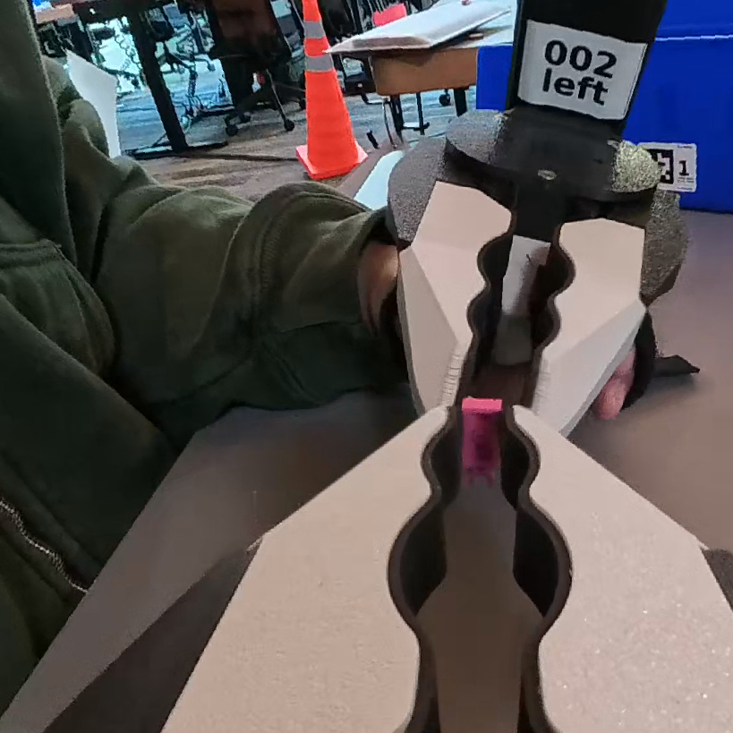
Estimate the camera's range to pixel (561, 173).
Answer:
9.2 inches
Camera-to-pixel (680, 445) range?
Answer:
10.5 inches
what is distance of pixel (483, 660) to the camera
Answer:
8.0 inches
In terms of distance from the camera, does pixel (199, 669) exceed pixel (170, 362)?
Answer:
nope
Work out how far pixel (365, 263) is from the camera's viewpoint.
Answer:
13.0 inches
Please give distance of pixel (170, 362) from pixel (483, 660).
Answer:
8.6 inches
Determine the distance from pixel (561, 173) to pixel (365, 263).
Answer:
4.6 inches
